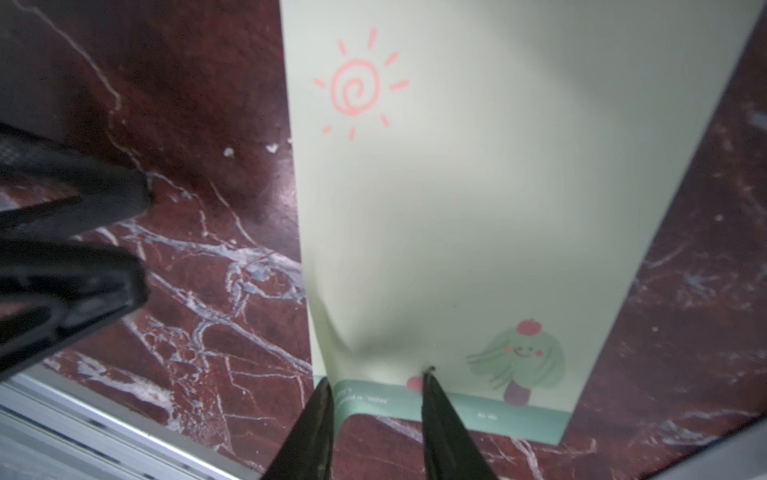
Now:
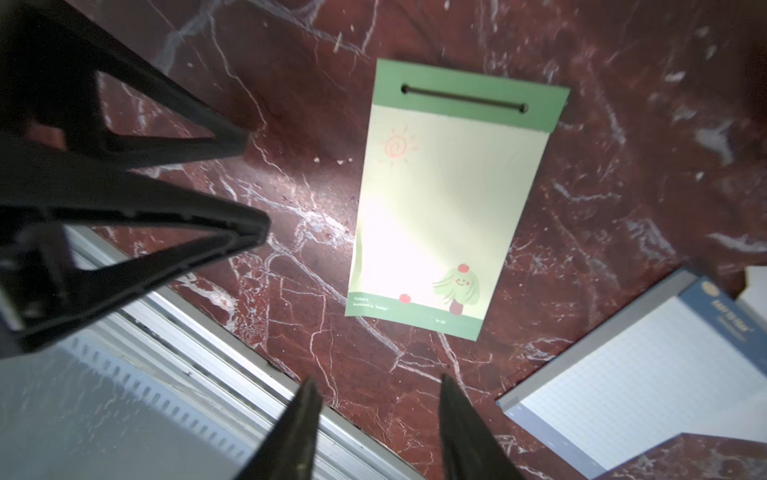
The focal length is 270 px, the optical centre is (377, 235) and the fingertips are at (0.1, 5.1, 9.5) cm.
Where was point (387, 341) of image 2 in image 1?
[411, 432]
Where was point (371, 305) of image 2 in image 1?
[359, 397]
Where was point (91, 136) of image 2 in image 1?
out of view
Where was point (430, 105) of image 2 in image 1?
out of view
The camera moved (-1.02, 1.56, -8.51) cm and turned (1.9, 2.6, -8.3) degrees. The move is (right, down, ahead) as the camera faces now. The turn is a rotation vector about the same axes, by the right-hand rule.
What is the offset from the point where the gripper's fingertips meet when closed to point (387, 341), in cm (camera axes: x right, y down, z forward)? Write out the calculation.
Match in image 1: (411, 432)
Lens distortion: small
Without the rotation = (411, 432) rotated by (-1.9, -2.6, 8.3) degrees = (369, 448)
Disparity in y = 448 - 341 = 107 px
Pixels from centre = 448 - 235 = 213 px
Depth = (focal length * move down - pixels from centre * move ahead) / disparity = (270 * 1.56 - 213 * (-8.51)) / 107 = (421.2 - (-1812.63)) / 107 = 2233.83 / 107 = 20.9 cm
Right of the camera ~ 0.8 cm
Down from the camera ~ 7.6 cm
Offset = (right, down, depth) - fingertips = (0.8, 7.6, 20.9) - (0.1, 5.1, 9.5) = (0.7, 2.5, 11.4) cm
Between the fingers? no
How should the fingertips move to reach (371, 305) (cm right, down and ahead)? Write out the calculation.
Match in image 1: (359, 397)
Lens distortion: small
Without the rotation = (359, 397) rotated by (-1.9, -2.6, 8.3) degrees = (322, 405)
Disparity in y = 405 - 305 = 100 px
Pixels from centre = 405 - 235 = 170 px
Depth = (focal length * move down - pixels from centre * move ahead) / disparity = (270 * 1.56 - 170 * (-8.51)) / 100 = (421.2 - (-1446.7)) / 100 = 1867.9 / 100 = 18.7 cm
Right of the camera ~ -0.4 cm
Down from the camera ~ 4.5 cm
Offset = (right, down, depth) - fingertips = (-0.4, 4.5, 18.7) - (0.1, 5.1, 9.5) = (-0.5, -0.6, 9.2) cm
Between the fingers? no
